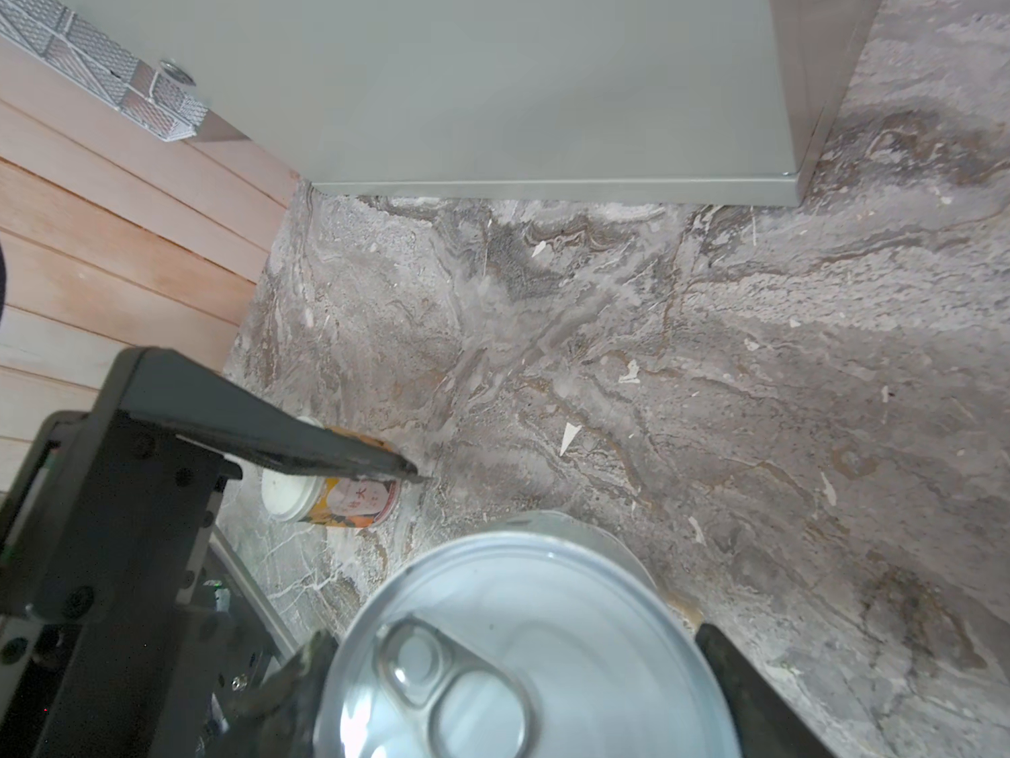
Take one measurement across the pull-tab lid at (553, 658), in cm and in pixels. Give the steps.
Real size ≈ 6.6 cm
Edge pixels: (335, 658), (704, 658)
Size in pixels = 704 − 335 = 369 px
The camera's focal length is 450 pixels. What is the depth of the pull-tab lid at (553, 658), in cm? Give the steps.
Distance from the camera = focal length × real size / size in pixels = 450 × 6.6 / 369 = 8.0 cm
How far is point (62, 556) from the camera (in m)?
0.12
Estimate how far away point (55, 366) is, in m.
0.55
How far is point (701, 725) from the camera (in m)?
0.07
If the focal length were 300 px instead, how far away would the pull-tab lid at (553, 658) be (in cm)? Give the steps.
Distance from the camera = focal length × real size / size in pixels = 300 × 6.6 / 369 = 5.4 cm
